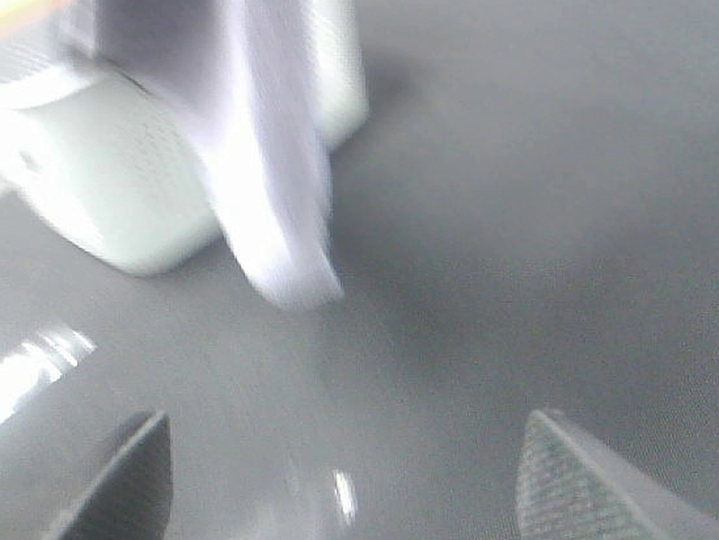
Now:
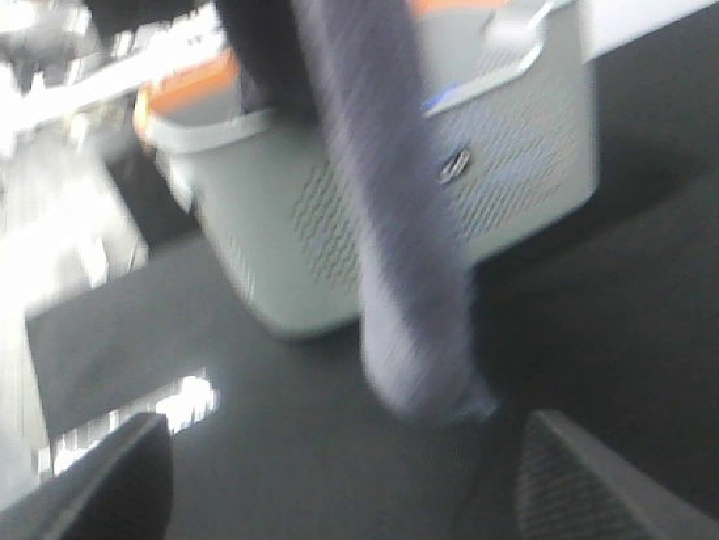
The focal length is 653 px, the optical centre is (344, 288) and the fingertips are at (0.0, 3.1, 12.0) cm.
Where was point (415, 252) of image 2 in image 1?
[295, 165]
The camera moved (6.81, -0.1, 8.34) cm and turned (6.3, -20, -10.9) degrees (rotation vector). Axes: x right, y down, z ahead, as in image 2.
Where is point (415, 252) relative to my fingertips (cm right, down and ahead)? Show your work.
Same point in image 1: (295, 165)
Lens distortion: small
With the camera's turn undone = (295, 165) rotated by (-6.3, 20, 10.9) degrees = (544, 250)
Parallax in x = 544 - 415 = 129 px
Pixels from centre = 544 - 344 = 200 px
Depth = (focal length * move right - pixels from centre * move ahead) / parallax = (653 * 6.81 - 200 * 8.34) / 129 = (4446.93 - 1668) / 129 = 2778.93 / 129 = 21.5 cm
Right of the camera = (x - centre x) * depth / focal length = (415 - 344) * 21.5 / 653 = 2.3 cm
Down from the camera = (y - centre y) * depth / focal length = (252 - 288) * 21.5 / 653 = -1.2 cm
Offset = (right, down, depth) - fingertips = (2.3, -1.2, 21.5) - (0.0, 3.1, 12.0) = (2.3, -4.3, 9.5) cm
Between the fingers? no
